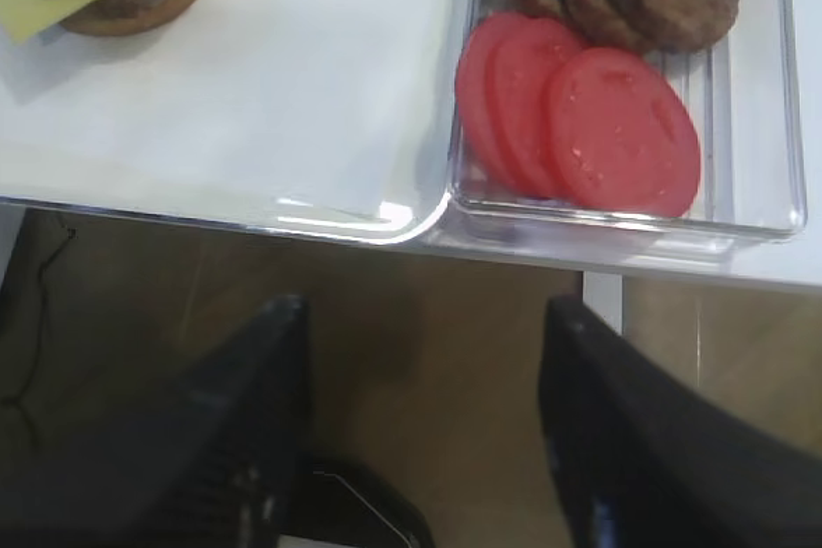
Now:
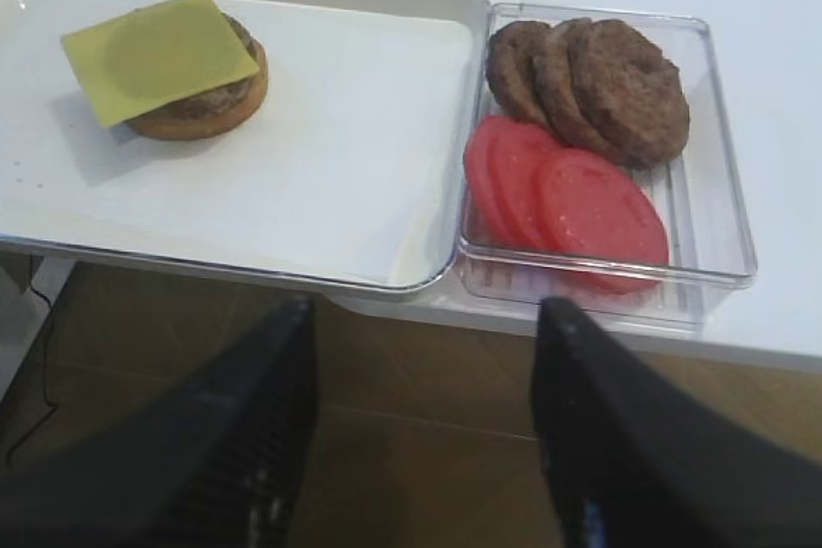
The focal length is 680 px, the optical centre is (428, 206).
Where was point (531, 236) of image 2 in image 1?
[537, 178]
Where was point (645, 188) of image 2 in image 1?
[679, 80]
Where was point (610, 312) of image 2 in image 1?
[627, 246]
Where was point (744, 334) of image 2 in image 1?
[779, 265]
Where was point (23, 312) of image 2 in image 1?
hidden
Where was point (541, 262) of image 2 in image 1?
[546, 215]
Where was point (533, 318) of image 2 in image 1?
[539, 254]
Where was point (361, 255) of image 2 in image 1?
[341, 183]
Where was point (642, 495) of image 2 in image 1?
on the gripper
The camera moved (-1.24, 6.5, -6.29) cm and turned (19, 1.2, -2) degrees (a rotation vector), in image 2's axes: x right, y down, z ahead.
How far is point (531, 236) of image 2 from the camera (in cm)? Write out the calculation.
Match in image 1: (537, 178)
Lens distortion: small
With the camera's turn undone = (537, 178) rotated by (-19, -1.2, 2) degrees = (524, 413)
Shift in y = 413 - 236 = 177 px
Pixels from centre = 413 - 206 = 207 px
Depth = (focal length * move down - pixels from centre * move ahead) / shift = (680 * 6.5 - 207 * (-6.29)) / 177 = (4420 - (-1302.03)) / 177 = 5722.03 / 177 = 32.3 cm
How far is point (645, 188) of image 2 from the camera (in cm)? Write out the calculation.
Match in image 1: (679, 80)
Lens distortion: small
With the camera's turn undone = (679, 80) rotated by (-19, -1.2, 2) degrees = (662, 316)
Shift in y = 316 - 188 = 128 px
Pixels from centre = 316 - 206 = 110 px
Depth = (focal length * move down - pixels from centre * move ahead) / shift = (680 * 6.5 - 110 * (-6.29)) / 128 = (4420 - (-691.9)) / 128 = 5111.9 / 128 = 39.9 cm
